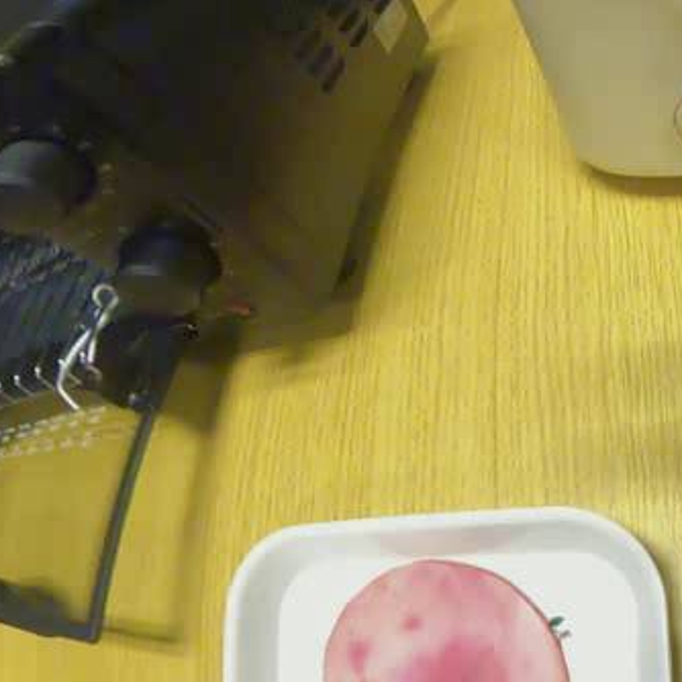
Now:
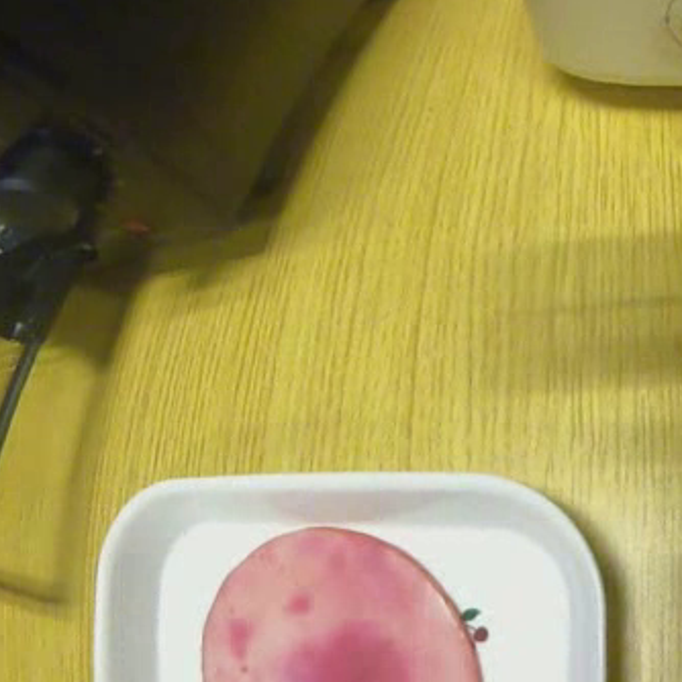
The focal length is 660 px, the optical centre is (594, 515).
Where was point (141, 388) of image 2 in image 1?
[249, 452]
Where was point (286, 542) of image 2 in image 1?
[399, 573]
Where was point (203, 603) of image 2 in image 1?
[324, 629]
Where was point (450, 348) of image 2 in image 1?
[524, 412]
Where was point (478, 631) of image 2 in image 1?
[563, 634]
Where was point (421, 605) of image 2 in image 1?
[516, 617]
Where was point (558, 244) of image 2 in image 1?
[603, 323]
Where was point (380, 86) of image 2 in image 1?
[428, 179]
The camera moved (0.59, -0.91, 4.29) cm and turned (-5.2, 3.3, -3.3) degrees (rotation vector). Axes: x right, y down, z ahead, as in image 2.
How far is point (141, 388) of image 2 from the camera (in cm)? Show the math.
Same point in image 1: (249, 452)
Lens distortion: too large to triangulate
Depth by eye: about 18.3 cm
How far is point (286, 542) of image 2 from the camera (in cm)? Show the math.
Same point in image 1: (399, 573)
Lens distortion: too large to triangulate
Depth by eye: about 16.2 cm
